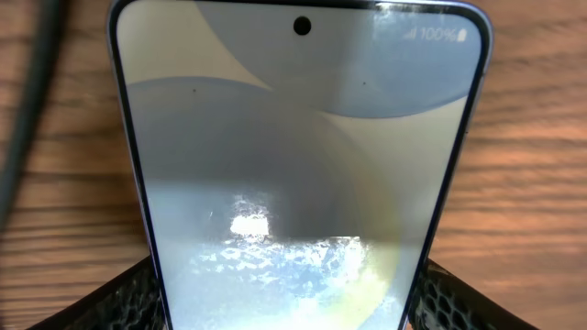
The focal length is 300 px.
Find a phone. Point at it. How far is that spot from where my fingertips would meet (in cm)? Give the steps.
Where the fingertips would meet: at (291, 271), depth ≈ 9.5 cm
Phone: at (298, 100), depth ≈ 6.1 cm
Forward = object depth − fingertip depth = 6.1 − 9.5 = -3.4 cm
Right of the fingertips ≈ 0.2 cm
Down from the fingertips ≈ -4.7 cm
Total distance = √(forward² + right² + down²) = √((-3.4)² + 0.2² + (-4.7)²) = 5.8 cm
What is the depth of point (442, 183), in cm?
7.1
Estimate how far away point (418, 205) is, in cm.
7.4
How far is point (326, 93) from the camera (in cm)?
6.1
